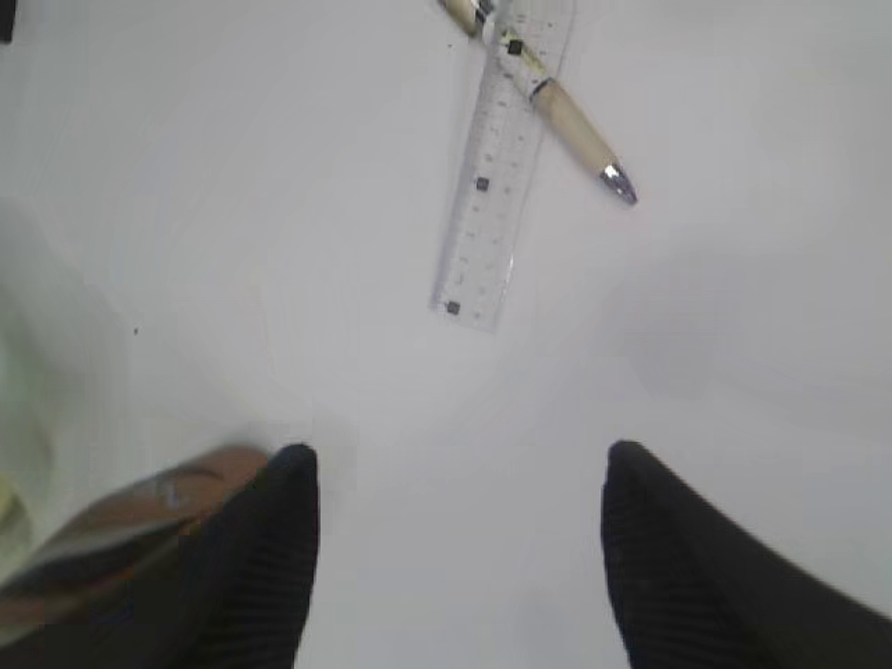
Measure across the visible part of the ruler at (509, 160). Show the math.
Real span: about 2.8 cm
Edges: (466, 150), (534, 167)
Apparent span = sqrt((534 - 466)^2 + (167 - 150)^2) = 70 px
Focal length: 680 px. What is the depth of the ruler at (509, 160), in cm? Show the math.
Depth = focal length * real span / apparent span = 680 * 2.8 / 70 = 27.2 cm
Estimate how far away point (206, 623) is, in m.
0.070
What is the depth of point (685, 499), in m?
0.096
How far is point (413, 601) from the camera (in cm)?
29.2
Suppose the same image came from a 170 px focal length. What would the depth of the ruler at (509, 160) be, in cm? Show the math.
Depth = focal length * real span / apparent span = 170 * 2.8 / 70 = 6.8 cm
